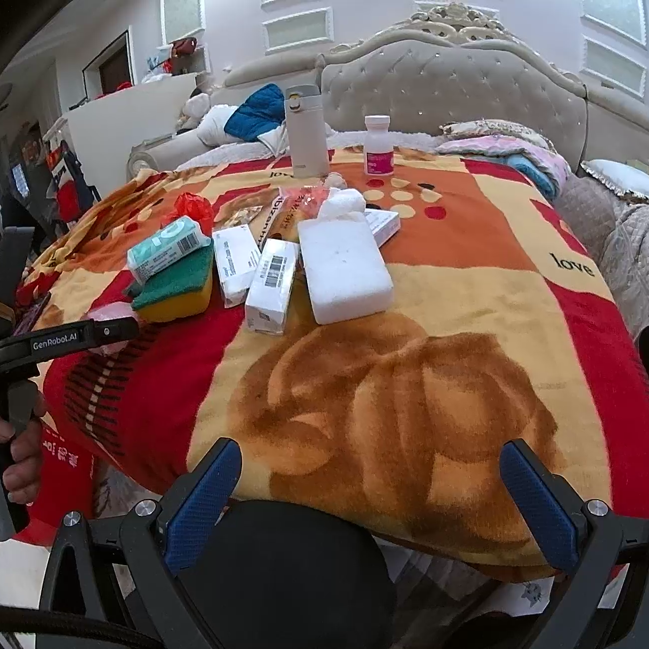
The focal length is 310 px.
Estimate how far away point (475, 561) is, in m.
0.136
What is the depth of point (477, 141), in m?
0.874
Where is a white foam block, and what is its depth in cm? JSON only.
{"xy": [345, 269], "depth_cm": 20.9}
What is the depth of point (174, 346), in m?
0.210
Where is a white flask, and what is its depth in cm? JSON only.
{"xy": [306, 130], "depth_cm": 39.3}
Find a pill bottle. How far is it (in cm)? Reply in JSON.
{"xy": [378, 145], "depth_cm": 41.0}
